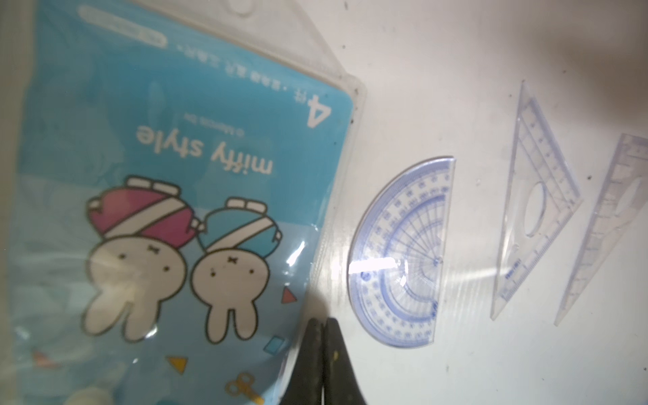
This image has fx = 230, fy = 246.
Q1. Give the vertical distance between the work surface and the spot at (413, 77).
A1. Roughly 0.000m.

